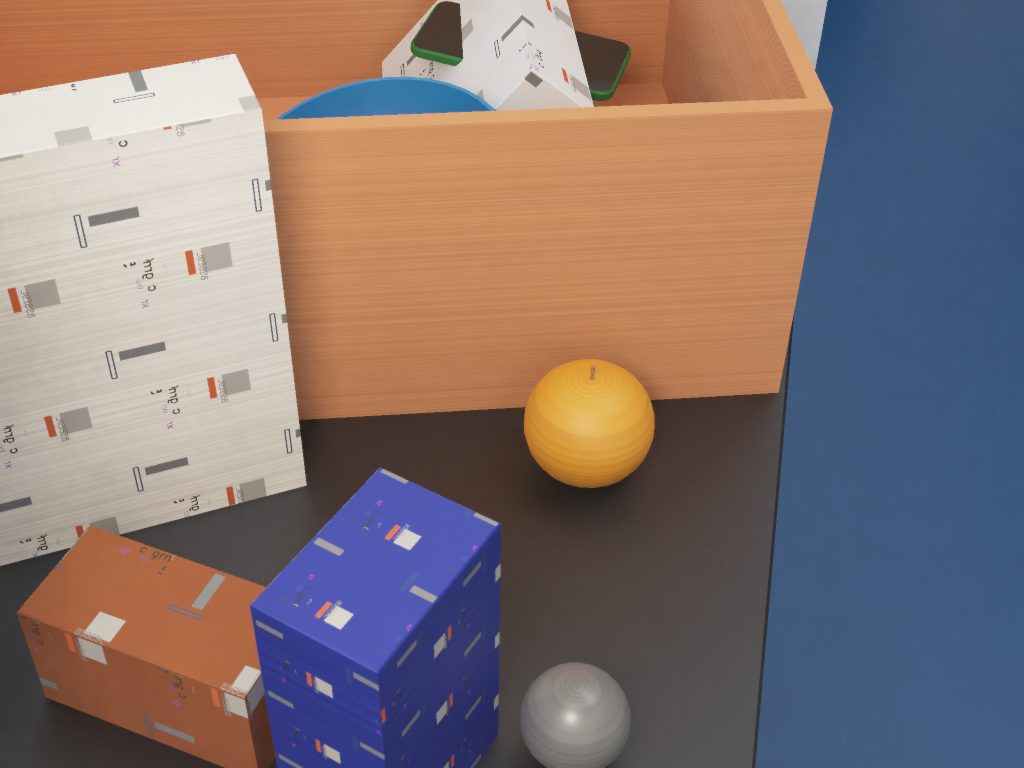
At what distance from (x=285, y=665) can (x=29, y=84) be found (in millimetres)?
731

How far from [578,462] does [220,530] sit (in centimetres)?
21.9

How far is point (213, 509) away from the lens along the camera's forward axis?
0.884m

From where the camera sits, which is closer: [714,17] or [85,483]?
[85,483]

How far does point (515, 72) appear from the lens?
988 millimetres

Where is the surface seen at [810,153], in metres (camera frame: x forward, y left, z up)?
(0.839, -0.172, 0.133)

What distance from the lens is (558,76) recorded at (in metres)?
0.995

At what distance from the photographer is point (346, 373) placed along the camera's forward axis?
92.0 cm

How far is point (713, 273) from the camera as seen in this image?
35.19 inches

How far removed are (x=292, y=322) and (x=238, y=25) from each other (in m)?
0.392

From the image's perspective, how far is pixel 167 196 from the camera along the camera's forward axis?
2.391ft

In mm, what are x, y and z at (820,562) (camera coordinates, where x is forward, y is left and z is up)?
(1713, -364, -210)

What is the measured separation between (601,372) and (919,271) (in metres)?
1.370

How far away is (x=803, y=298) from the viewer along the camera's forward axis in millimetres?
2072

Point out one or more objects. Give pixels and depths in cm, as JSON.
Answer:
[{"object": "box", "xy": [153, 648], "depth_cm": 71.8}]

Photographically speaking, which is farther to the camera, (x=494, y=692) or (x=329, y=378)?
(x=329, y=378)

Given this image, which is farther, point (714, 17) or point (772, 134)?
point (714, 17)

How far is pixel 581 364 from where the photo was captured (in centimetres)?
88.0
